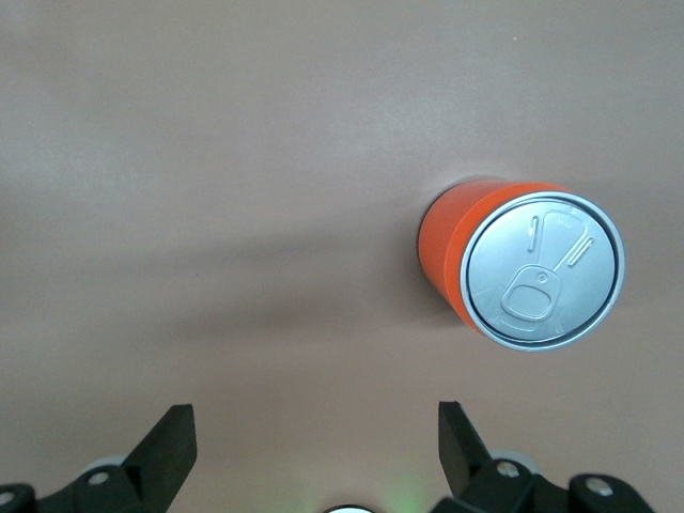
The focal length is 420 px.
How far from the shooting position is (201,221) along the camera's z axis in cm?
62.2

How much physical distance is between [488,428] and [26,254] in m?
0.792

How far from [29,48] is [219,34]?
269mm

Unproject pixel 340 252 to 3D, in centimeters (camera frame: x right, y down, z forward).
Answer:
(-0.7, -0.8, 62.7)

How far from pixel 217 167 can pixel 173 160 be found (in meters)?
0.065

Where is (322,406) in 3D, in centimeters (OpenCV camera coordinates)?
(-3.7, 24.6, 68.4)

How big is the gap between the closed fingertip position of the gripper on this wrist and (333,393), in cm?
54.0

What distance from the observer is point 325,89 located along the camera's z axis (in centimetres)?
57.7

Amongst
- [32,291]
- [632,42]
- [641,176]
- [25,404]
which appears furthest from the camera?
[25,404]

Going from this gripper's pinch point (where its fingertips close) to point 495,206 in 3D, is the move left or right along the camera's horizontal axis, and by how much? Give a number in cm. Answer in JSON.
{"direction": "right", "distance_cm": 16.2}

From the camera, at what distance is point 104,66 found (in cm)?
57.7

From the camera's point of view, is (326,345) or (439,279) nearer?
(439,279)

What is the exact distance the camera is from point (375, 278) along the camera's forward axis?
2.083 ft

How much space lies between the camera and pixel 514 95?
57.3 cm

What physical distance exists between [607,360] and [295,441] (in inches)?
20.73

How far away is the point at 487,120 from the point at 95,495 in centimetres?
60.4

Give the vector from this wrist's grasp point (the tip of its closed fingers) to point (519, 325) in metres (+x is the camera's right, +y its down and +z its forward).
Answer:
(0.194, 0.011, 0.268)

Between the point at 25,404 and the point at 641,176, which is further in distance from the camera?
the point at 25,404

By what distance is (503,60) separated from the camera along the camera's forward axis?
1.850 ft

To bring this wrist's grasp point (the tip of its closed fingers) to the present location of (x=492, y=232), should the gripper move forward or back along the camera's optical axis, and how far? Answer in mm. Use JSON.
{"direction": "forward", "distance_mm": 248}

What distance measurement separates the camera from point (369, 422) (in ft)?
2.258

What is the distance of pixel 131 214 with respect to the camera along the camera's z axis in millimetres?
622

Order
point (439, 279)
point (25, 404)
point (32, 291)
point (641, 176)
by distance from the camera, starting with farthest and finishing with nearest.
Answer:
point (25, 404)
point (32, 291)
point (641, 176)
point (439, 279)

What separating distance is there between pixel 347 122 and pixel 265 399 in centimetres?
45.8

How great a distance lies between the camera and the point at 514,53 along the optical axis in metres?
0.562

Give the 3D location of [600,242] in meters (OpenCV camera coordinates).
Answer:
(0.254, -0.016, 0.408)
